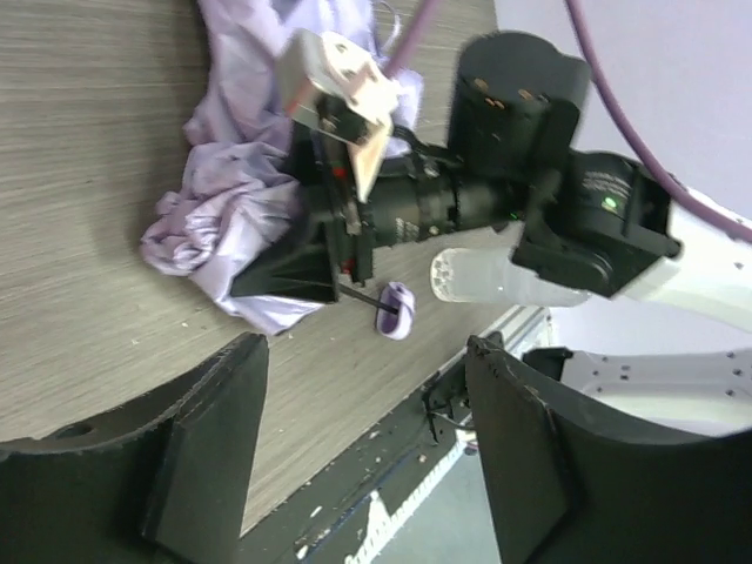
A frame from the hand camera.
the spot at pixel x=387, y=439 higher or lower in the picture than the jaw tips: Lower
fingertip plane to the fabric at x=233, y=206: 12.6 centimetres
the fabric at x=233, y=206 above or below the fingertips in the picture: Above
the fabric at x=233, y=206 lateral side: Left
